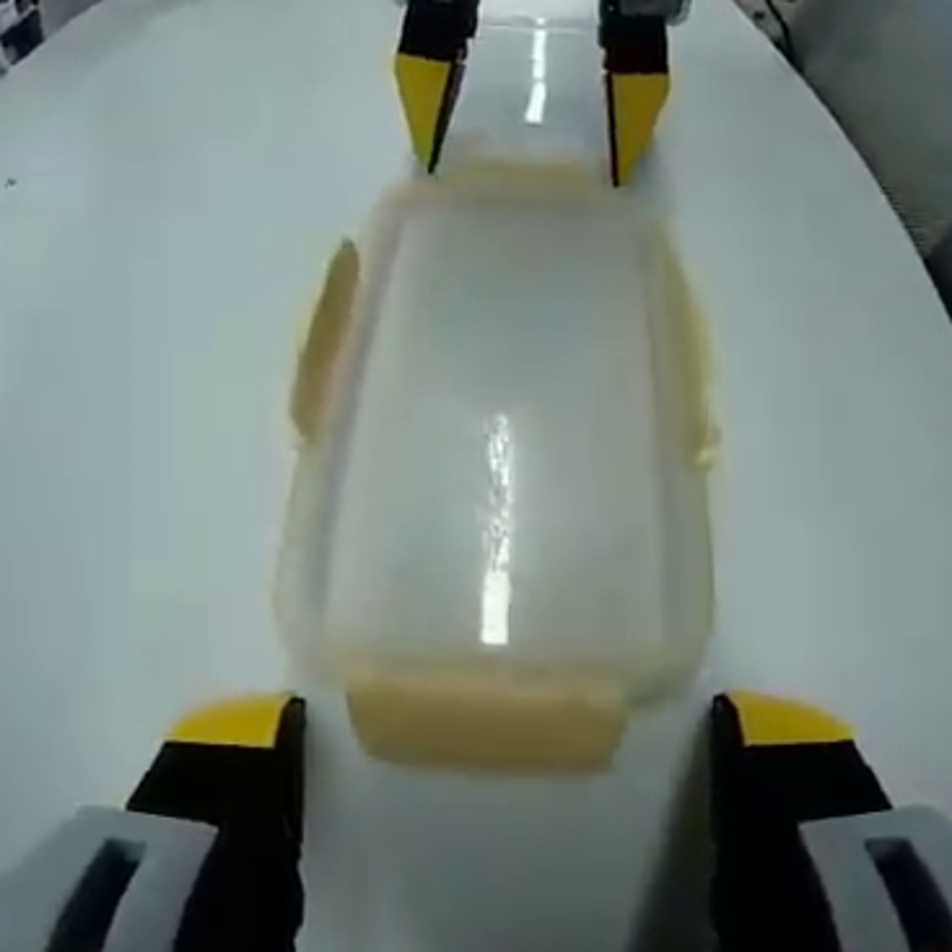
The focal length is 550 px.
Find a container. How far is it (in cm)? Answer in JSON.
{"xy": [494, 553], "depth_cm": 13.8}
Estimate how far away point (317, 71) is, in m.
0.264
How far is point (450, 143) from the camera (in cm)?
21.9
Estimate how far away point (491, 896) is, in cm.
9.9
